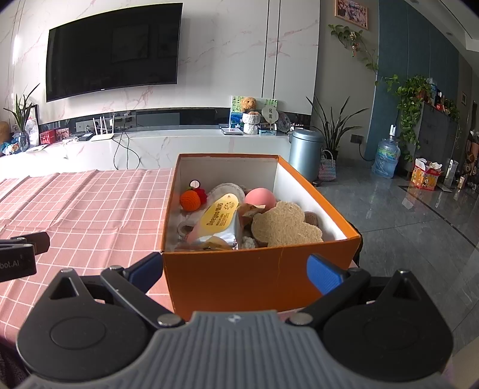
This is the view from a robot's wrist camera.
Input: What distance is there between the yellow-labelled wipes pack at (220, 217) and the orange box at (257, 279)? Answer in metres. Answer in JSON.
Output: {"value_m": 0.10}
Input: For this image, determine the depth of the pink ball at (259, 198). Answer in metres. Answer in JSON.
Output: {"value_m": 0.35}
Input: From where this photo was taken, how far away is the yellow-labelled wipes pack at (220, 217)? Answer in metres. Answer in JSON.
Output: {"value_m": 0.29}
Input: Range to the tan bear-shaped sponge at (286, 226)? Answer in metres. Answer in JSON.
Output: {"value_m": 0.29}
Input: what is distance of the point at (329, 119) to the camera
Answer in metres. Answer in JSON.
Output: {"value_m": 1.92}
